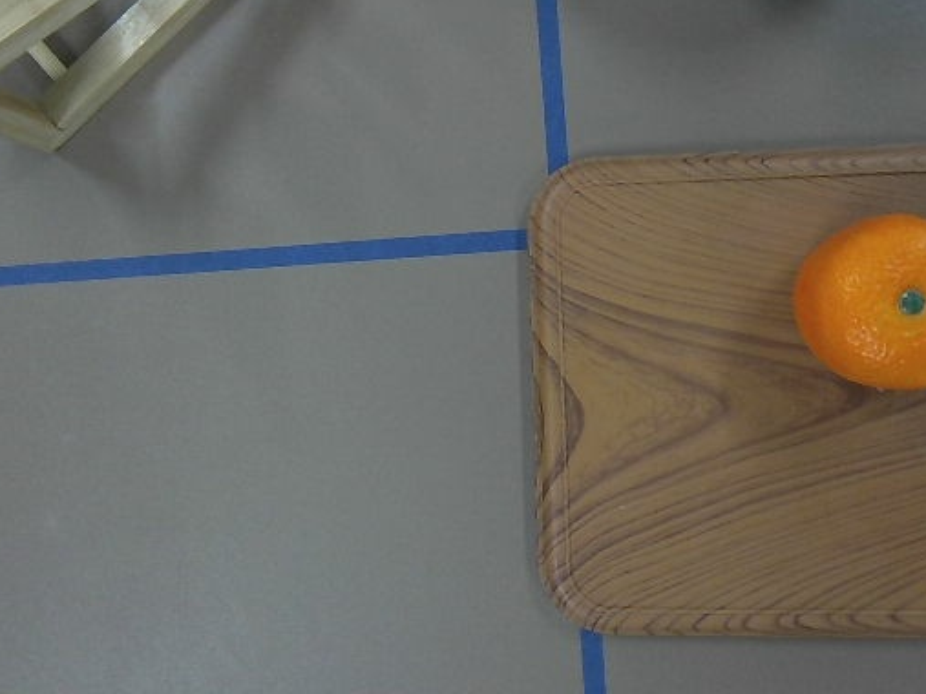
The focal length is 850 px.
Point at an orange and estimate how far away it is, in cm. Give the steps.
Position in the image: (892, 300)
Opposite edges: (894, 214), (894, 388)
Size in pixels = 388 − 214 = 174 px
True size ≈ 6.8 cm
Distance = focal length × true size ÷ size in pixels = 850 × 6.8 ÷ 174 = 33.2 cm
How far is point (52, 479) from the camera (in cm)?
42.2
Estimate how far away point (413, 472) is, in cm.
40.3
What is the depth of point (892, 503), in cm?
36.8
